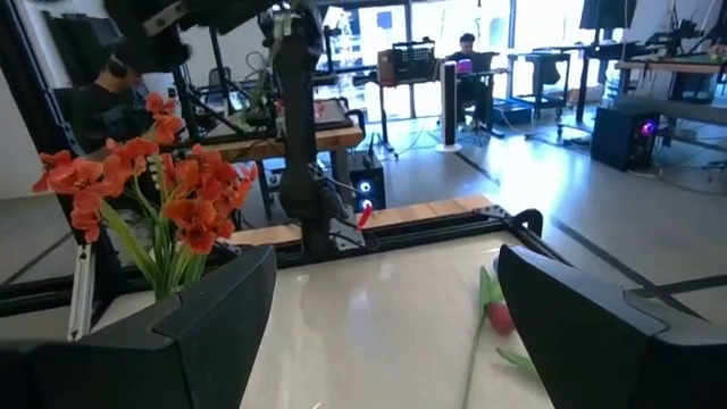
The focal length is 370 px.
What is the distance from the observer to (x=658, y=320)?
6.4 centimetres

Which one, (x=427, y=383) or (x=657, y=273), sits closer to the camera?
(x=427, y=383)

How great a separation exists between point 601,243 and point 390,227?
198.8 cm

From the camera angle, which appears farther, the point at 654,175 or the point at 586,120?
the point at 586,120

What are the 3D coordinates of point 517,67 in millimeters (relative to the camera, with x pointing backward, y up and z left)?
(-4824, 1749, -2026)

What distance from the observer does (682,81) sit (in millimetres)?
3132

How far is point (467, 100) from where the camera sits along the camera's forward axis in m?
4.75

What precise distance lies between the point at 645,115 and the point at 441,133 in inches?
83.20

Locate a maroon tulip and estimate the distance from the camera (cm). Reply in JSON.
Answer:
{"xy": [496, 315], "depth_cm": 47.1}

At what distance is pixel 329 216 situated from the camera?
65.3 centimetres

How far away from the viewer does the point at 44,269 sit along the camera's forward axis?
257.5cm

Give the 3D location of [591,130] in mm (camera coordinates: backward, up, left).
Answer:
(-4093, 793, -2545)

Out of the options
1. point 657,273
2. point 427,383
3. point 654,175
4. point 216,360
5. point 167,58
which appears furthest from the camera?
point 654,175

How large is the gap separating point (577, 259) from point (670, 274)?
1.363 feet

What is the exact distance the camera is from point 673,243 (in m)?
2.11

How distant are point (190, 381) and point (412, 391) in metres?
0.40

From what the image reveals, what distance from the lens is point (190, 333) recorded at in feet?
0.20

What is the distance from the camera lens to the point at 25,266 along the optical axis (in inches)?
103.38
